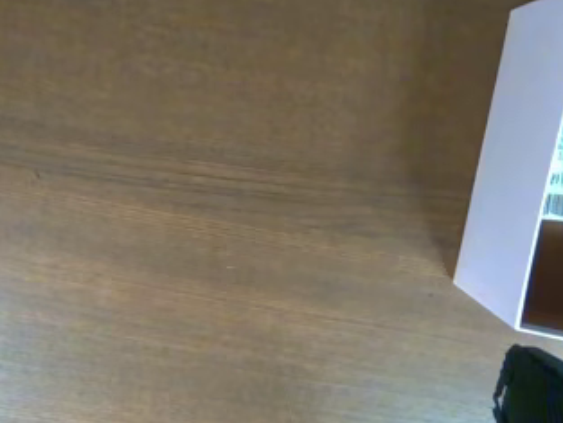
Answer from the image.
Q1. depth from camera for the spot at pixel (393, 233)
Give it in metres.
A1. The range from the camera to the spot at pixel (393, 233) is 0.415 metres.

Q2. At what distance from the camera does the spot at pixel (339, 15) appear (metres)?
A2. Seen from the camera, the spot at pixel (339, 15) lies at a depth of 0.390 metres.

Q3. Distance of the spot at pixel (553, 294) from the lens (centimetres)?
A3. The spot at pixel (553, 294) sits 42.6 centimetres from the camera.

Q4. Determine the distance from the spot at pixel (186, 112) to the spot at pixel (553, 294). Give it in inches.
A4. The 3D distance between the spot at pixel (186, 112) and the spot at pixel (553, 294) comes to 11.2 inches.

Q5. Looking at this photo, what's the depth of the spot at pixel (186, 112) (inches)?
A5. Along the camera's viewing axis, the spot at pixel (186, 112) is 15.4 inches out.

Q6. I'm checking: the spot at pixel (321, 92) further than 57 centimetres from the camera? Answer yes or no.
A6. No.

